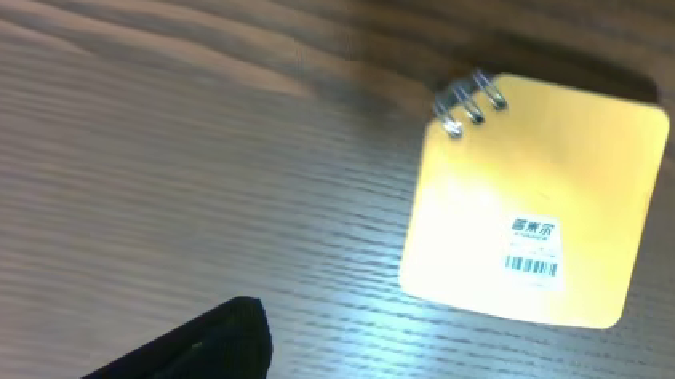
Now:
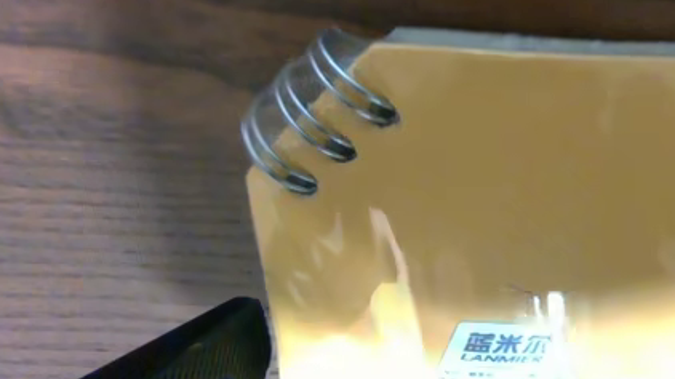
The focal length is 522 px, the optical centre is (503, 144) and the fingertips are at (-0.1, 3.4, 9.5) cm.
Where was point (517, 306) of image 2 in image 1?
[540, 208]
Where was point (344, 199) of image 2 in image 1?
[475, 142]
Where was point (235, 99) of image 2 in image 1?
[409, 84]
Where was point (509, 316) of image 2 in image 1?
[536, 211]
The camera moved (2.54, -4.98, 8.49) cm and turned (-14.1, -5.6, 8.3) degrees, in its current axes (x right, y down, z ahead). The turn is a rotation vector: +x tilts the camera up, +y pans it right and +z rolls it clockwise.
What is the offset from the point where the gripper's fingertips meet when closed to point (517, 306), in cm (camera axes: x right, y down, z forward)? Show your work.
Match in image 1: (540, 208)
Lens distortion: small
Corrected for the turn = (540, 208) rotated by (14.1, 5.6, -8.3) degrees = (592, 69)
Disparity in y = 69 - 306 = -237 px
Pixels from centre = 69 - 144 = -75 px
Depth = (focal length × move down - pixels from centre × move ahead) / disparity = (522 × (-4.98) - (-75) × 8.49) / (-237) = (-2599.56 - (-636.75)) / (-237) = -1962.81 / (-237) = 8.3 cm
Right of the camera = (x - centre x) × depth / focal length = (517 - 503) × 8.3 / 522 = 0.2 cm
Down from the camera = (y - centre y) × depth / focal length = (306 - 144) × 8.3 / 522 = 2.6 cm
Offset = (right, down, depth) - fingertips = (0.2, 2.6, 8.3) - (-0.1, 3.4, 9.5) = (0.3, -0.8, -1.2) cm
Between the fingers? maybe
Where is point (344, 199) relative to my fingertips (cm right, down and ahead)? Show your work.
Match in image 1: (475, 142)
Lens distortion: small
Corrected for the turn = (475, 142) rotated by (14.1, 5.6, -8.3) degrees = (517, 12)
Disparity in y = 12 - 199 = -187 px
Pixels from centre = 12 - 144 = -132 px
Depth = (focal length × move down - pixels from centre × move ahead) / disparity = (522 × (-4.98) - (-132) × 8.49) / (-187) = (-2599.56 - (-1120.68)) / (-187) = -1478.88 / (-187) = 7.9 cm
Right of the camera = (x - centre x) × depth / focal length = (344 - 503) × 7.9 / 522 = -2.4 cm
Down from the camera = (y - centre y) × depth / focal length = (199 - 144) × 7.9 / 522 = 0.8 cm
Offset = (right, down, depth) - fingertips = (-2.4, 0.8, 7.9) - (-0.1, 3.4, 9.5) = (-2.3, -2.6, -1.6) cm
Between the fingers? no
